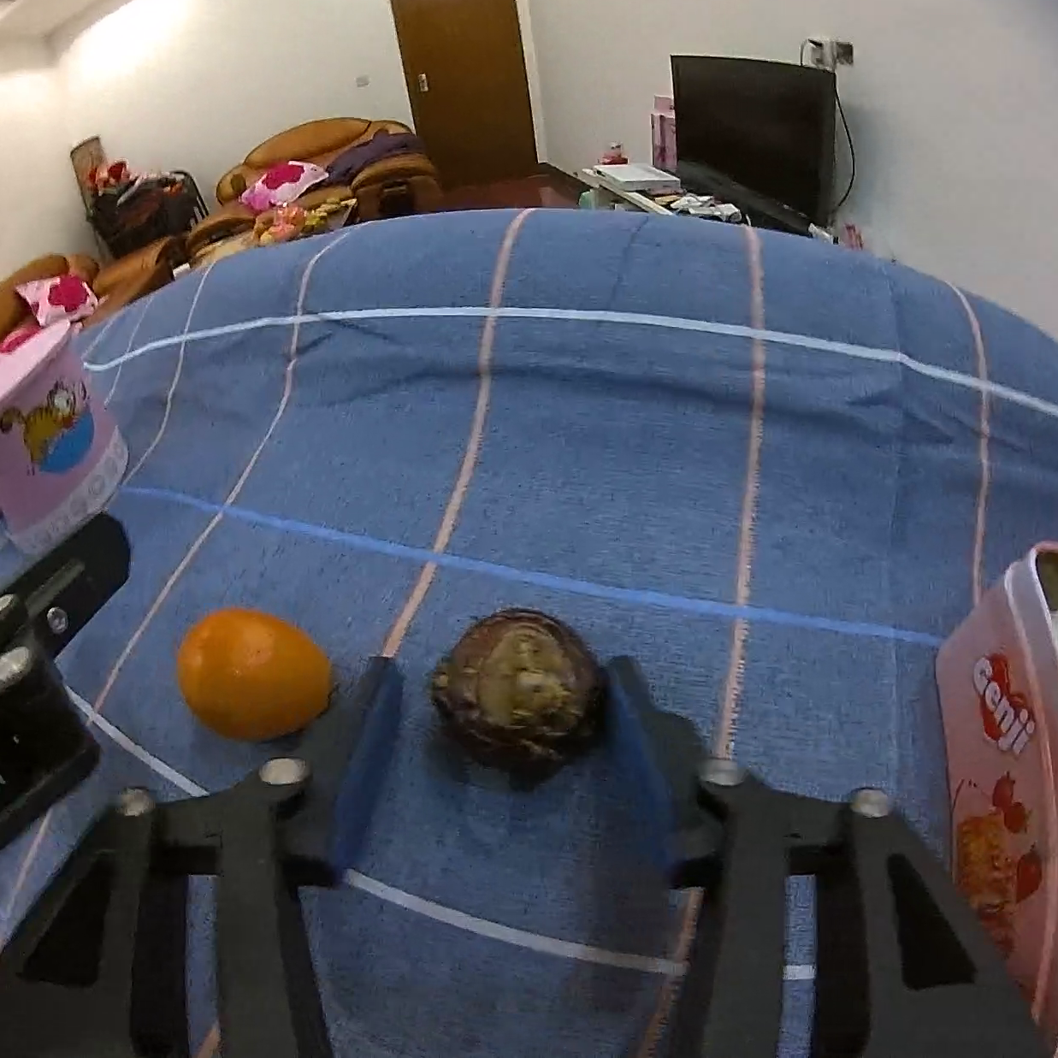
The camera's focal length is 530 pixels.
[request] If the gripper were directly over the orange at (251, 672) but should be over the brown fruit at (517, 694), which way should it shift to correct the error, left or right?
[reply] right
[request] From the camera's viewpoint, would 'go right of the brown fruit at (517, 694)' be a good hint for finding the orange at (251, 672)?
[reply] no
